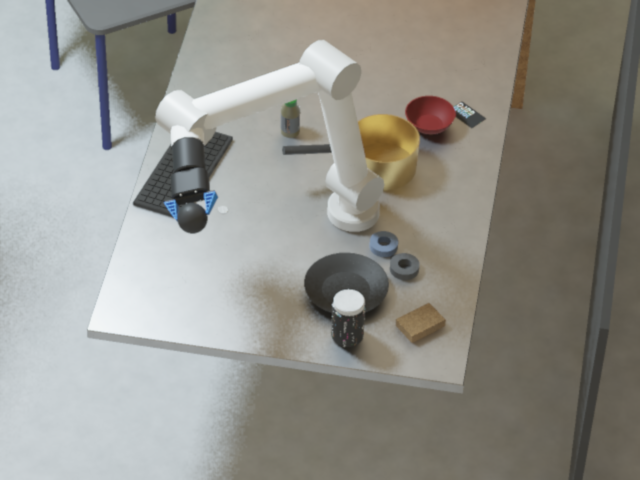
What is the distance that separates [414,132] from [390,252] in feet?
1.14

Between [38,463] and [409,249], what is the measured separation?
1.12 m

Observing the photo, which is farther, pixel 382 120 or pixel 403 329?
pixel 382 120

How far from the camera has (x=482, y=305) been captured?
5.92 m

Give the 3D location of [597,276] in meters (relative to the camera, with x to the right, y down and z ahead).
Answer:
(0.690, 0.091, 5.490)

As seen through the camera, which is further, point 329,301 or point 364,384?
point 364,384

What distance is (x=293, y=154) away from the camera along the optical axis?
5218 mm

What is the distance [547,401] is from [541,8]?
157.1 centimetres

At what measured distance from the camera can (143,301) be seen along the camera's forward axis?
502.5 centimetres

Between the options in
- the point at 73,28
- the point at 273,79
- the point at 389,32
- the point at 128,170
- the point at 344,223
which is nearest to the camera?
the point at 273,79

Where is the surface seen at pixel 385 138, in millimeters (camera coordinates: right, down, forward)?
(160, -248, 5391)

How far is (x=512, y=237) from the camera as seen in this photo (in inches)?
240.09

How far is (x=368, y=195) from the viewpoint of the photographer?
5132mm

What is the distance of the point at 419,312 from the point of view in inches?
196.47

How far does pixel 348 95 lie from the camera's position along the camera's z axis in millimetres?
4861

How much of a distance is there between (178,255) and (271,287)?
0.24 meters

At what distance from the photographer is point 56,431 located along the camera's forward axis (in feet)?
18.33
